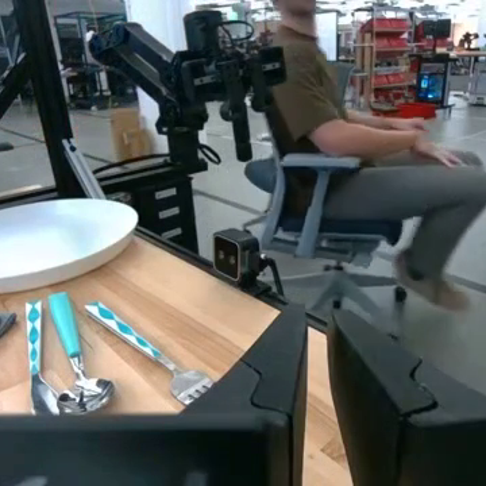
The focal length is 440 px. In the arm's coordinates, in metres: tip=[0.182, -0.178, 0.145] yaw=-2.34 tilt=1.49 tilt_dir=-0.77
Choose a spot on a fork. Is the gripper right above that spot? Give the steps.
Fork: at (189, 384)
Where the gripper would land: below the image
Error right in the image ≈ -0.077 m
Error up in the image ≈ 0.163 m
Image right, in the arm's axes = (cos(yaw), sin(yaw)) = (cos(-2.34), sin(-2.34)) = (-0.696, -0.718)
Image up, in the arm's axes = (-sin(yaw), cos(yaw)) = (0.718, -0.696)
Move = error right × image right + error up × image up = -0.077 × (-0.696, -0.718) + 0.163 × (0.718, -0.696) = (0.171, -0.058) m
Goal = tip + move = (0.182, -0.178) + (0.171, -0.058) = (0.353, -0.236) m
Length of the move = √(0.171² + (-0.058)²) = 0.181 m
Lined up (within 0.02 m)? 0.181 ≥ 0.02, so no
